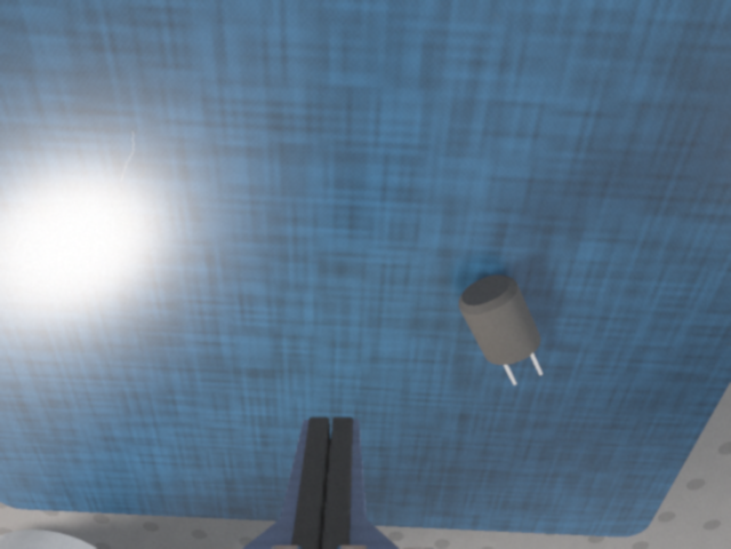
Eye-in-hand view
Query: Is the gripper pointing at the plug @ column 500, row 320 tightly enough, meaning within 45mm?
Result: No.
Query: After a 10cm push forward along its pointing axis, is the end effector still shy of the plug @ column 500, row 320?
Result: No.
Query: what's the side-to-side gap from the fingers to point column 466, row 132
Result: Right by 4.9cm.
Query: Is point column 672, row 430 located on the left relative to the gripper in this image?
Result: No.
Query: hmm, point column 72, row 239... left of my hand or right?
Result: Left.
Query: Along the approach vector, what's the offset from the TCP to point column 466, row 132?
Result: 8.1cm.
